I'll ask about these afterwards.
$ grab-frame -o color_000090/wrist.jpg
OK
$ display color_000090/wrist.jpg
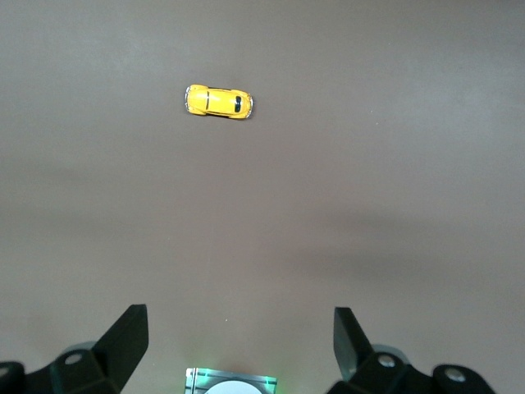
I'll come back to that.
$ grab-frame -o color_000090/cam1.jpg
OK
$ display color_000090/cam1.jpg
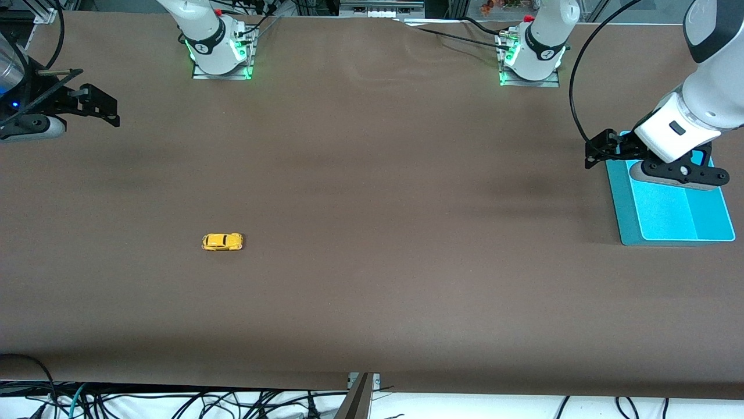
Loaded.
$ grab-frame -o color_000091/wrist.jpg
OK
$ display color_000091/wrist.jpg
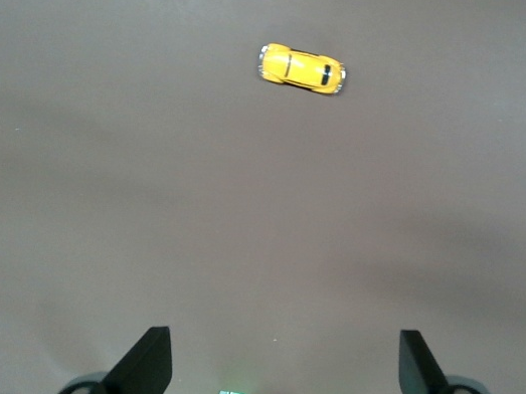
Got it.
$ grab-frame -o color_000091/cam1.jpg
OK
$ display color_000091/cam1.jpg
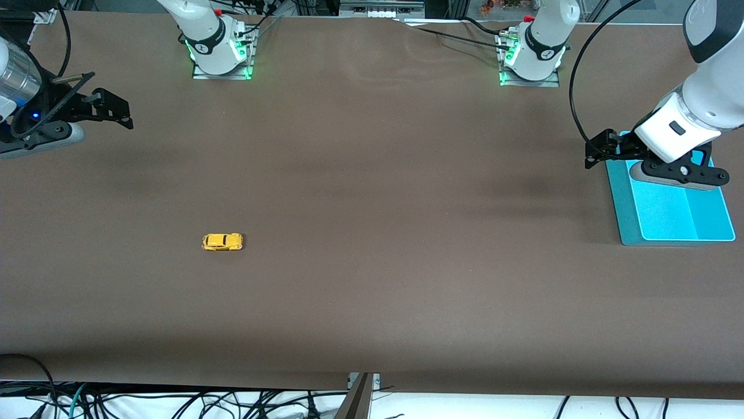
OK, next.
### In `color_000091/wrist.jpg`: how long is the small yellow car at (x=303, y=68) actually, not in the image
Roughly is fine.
11 cm

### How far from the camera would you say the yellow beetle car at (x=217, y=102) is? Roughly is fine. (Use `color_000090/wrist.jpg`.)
52 cm

